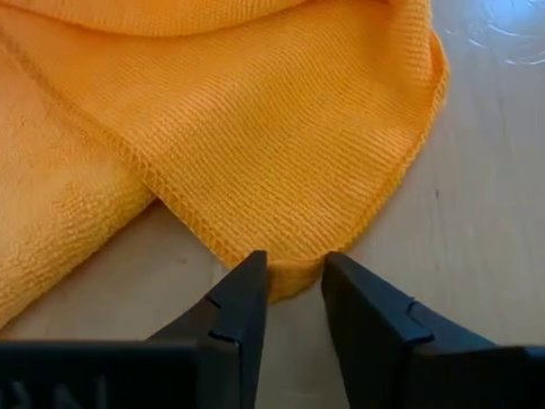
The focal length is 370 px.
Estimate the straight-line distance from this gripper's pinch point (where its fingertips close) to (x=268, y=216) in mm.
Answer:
20

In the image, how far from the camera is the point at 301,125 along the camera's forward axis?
0.133 meters

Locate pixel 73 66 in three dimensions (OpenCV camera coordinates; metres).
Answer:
(-0.083, -0.057, 0.151)

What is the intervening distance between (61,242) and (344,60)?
0.394ft

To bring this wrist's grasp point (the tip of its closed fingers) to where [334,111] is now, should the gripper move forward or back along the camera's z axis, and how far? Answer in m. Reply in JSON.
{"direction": "forward", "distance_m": 0.024}

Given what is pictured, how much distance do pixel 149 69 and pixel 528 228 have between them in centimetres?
14.3

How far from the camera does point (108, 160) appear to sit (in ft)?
0.416

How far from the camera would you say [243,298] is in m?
0.074

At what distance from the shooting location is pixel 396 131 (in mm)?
127

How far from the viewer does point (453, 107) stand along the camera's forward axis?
130 mm

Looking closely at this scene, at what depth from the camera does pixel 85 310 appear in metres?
0.112

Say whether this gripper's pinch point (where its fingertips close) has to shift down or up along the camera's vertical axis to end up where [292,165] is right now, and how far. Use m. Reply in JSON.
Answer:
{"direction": "up", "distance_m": 0.034}

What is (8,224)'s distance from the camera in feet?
0.397

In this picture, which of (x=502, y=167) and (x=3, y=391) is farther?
(x=502, y=167)

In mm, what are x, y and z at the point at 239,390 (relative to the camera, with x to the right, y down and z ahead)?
(-5, 28, 54)

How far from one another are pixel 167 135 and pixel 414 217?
85mm

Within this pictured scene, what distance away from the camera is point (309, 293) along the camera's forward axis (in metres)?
0.107

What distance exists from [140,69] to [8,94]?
0.194 ft

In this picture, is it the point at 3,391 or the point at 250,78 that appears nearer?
the point at 3,391

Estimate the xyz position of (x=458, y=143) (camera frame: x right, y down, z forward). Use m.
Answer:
(0.061, -0.020, 0.123)

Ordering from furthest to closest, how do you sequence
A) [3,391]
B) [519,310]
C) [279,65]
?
[279,65] > [519,310] > [3,391]

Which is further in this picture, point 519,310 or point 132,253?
point 132,253

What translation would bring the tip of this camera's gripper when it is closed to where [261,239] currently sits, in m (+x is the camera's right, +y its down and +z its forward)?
(-0.011, -0.010, 0.003)

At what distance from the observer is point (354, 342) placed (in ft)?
0.259

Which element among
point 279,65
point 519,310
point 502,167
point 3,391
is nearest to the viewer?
point 3,391

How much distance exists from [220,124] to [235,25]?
0.166 feet

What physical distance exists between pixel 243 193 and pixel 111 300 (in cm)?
5.3
